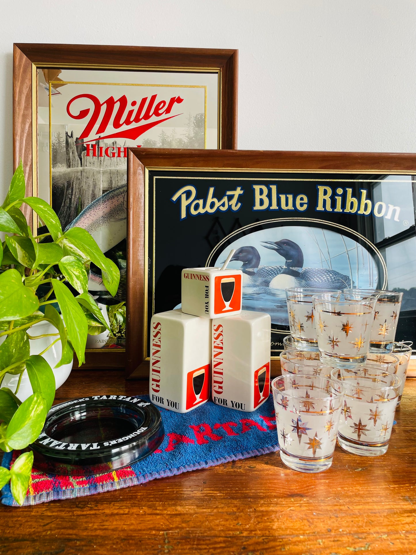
(1) What is the distance between the camera and the gold starburst drinking glass @ (307, 419)?
Options: 0.86m | 0.22m | 0.43m
Solution: 0.43m
(2) Estimate depth: the white ceramic guinness container @ (180, 361).
Options: 0.86m | 0.53m
Solution: 0.53m
(3) Compare the framed miller high life mirror @ (100, 137) with the black glass ashtray @ (98, 435): which one is closer to the camera?
Options: the black glass ashtray | the framed miller high life mirror
Solution: the black glass ashtray
(4) Camera-to-point (179, 128) range?
Options: 0.70m | 0.45m
Solution: 0.70m
